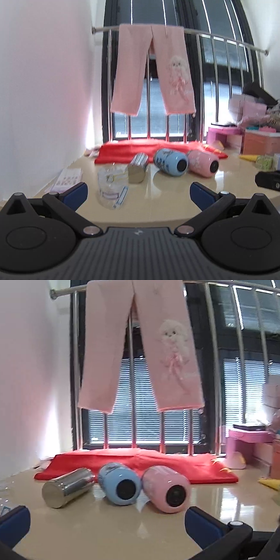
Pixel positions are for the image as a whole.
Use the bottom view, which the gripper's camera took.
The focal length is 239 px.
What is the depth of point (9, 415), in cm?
80.6
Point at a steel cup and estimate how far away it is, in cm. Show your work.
Location: (67, 488)
Endpoints: (62, 475), (74, 499)
Apparent size = √((74 - 62)² + (499 - 475)²) = 27 px
True size ≈ 6.0 cm
Distance = focal length · true size / apparent size = 239 · 6.0 / 27 = 53.1 cm
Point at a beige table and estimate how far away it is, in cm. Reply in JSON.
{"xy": [108, 537], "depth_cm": 38.6}
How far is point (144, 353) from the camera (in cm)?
104.2
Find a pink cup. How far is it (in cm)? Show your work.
Location: (167, 489)
Endpoints: (156, 507), (176, 471)
Apparent size = √((176 - 156)² + (507 - 471)²) = 41 px
True size ≈ 8.4 cm
Distance = focal length · true size / apparent size = 239 · 8.4 / 41 = 49.0 cm
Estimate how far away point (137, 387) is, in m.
1.095
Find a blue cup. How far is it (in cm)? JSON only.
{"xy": [120, 484], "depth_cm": 50.7}
